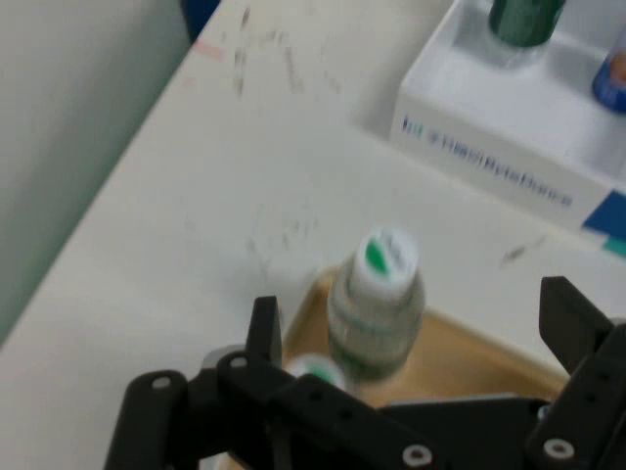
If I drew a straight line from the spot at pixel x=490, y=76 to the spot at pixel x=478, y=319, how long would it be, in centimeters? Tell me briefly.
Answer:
Approximately 24.6 centimetres.
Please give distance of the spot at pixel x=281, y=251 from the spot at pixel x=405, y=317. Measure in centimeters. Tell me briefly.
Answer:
Looks like 20.4 centimetres.
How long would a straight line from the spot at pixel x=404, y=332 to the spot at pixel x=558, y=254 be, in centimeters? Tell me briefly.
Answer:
23.4 centimetres or so.
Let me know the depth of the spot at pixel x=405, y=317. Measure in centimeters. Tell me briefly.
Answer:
Looks like 32.8 centimetres.
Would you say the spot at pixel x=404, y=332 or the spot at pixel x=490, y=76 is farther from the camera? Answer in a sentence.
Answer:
The spot at pixel x=490, y=76 lies farther out.
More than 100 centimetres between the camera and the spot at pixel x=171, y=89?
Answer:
No
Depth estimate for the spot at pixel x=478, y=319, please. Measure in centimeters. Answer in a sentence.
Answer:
The spot at pixel x=478, y=319 sits about 48.5 centimetres away.
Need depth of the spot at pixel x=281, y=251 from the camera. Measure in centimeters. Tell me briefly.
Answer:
51.3 centimetres or so.
